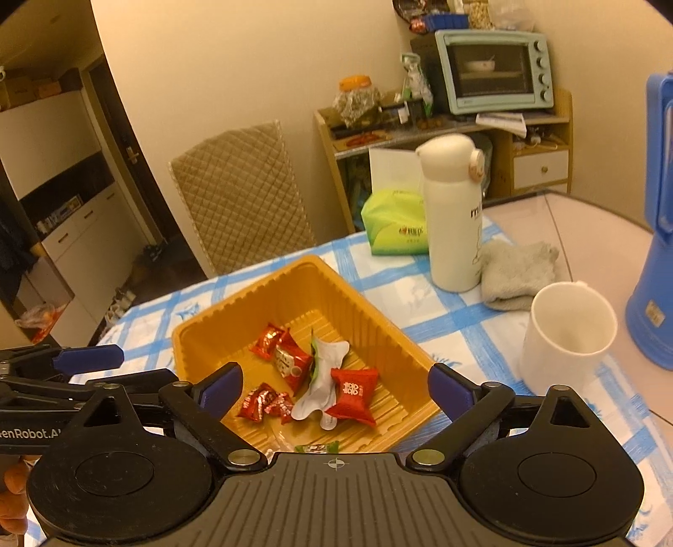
From the lens, the white mug at (567, 332) is about 24 cm away.
The distance between the lens and the white flask at (454, 219) is 32 cm.
From the viewpoint of this photo, the point at (352, 295) is 34 cm away.
The depth at the grey cloth at (517, 274) is 35 cm.
Relative to the camera, the point at (167, 399) sits at a depth of 8 cm.
The estimated distance from the white flask at (454, 219) to the green tissue pack at (395, 227) is 13 cm.
